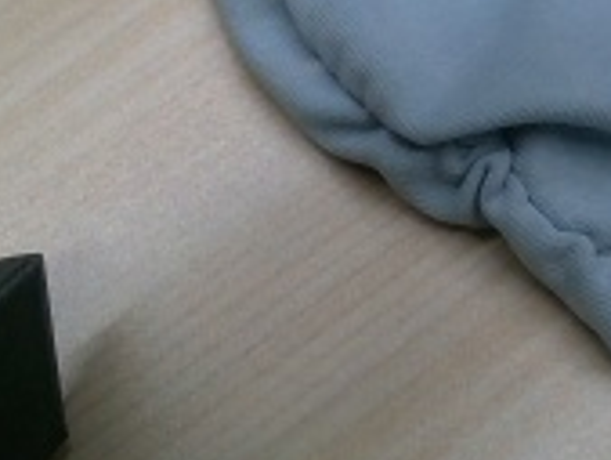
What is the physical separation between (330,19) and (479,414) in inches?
2.09

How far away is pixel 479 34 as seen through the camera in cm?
10.0

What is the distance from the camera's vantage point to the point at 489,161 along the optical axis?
0.10 metres

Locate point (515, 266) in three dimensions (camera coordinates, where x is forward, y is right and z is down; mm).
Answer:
(94, 26, 4)

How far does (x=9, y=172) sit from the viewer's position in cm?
11.2

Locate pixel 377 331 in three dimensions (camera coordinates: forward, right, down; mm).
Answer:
(101, 9, 13)

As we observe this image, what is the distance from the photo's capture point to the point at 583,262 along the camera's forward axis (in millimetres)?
89

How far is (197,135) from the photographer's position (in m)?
0.11

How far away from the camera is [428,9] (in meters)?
0.10

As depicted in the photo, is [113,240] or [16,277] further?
[113,240]

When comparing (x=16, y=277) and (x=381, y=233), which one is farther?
(x=381, y=233)

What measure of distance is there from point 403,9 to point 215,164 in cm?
3.3

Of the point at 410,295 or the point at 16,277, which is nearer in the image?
the point at 16,277

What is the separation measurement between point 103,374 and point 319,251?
0.105 ft

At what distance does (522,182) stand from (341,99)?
0.02 meters

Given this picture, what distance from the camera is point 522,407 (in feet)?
0.32

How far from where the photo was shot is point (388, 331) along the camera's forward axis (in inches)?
3.98

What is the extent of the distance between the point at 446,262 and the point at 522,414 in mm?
22

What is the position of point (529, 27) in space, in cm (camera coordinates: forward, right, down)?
(10.0, 2.9, -2.6)

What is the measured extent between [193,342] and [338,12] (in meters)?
0.05

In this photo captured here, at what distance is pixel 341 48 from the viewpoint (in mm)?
99
